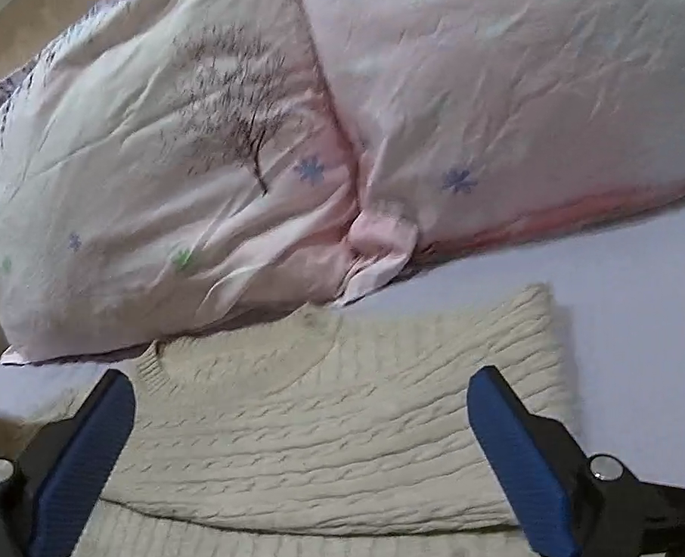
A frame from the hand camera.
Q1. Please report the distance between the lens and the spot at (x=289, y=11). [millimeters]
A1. Approx. 381 mm.

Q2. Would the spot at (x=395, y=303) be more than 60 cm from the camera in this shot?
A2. No.

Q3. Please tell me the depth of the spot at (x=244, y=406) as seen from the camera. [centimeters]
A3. Approx. 36.7 cm.

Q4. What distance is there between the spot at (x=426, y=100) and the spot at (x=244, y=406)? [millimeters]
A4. Approx. 284 mm.

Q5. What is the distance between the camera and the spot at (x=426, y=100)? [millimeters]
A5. Approx. 336 mm.

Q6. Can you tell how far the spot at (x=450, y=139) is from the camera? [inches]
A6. Approx. 13.6 in.

